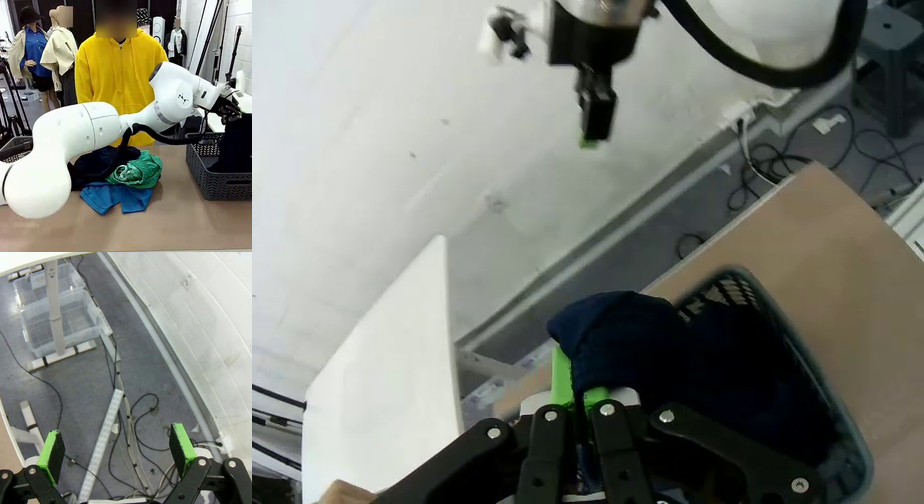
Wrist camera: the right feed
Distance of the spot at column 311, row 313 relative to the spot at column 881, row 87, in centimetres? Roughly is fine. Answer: Somewhere around 289 cm.
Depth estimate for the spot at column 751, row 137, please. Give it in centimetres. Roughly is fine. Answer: Somewhere near 154 cm.
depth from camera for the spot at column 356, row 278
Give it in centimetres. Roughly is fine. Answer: 154 cm.
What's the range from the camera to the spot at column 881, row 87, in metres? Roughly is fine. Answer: It's roughly 1.14 m from the lens.
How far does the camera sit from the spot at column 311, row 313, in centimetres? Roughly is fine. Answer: The spot at column 311, row 313 sits about 159 cm away.
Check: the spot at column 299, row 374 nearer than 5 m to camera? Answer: Yes.
